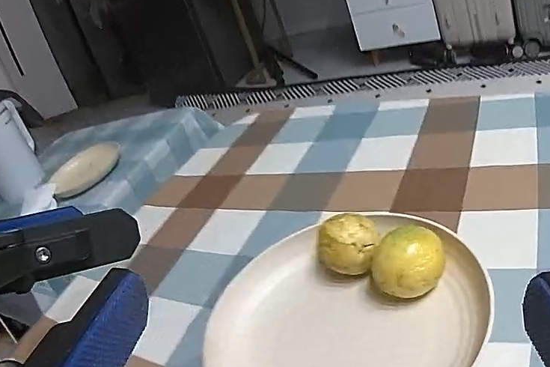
Which way along the image's horizontal axis does the cream plate at pixel (312, 359) need to go to meet the smooth yellow-green fruit at pixel (408, 261)? Reply with left or right. Right
On screen, relative to the cream plate at pixel (312, 359), is the smooth yellow-green fruit at pixel (408, 261) up or down? Up
Looking at this image, is the smooth yellow-green fruit at pixel (408, 261) too wide for a gripper whose fingers open to 2.3 cm? Yes
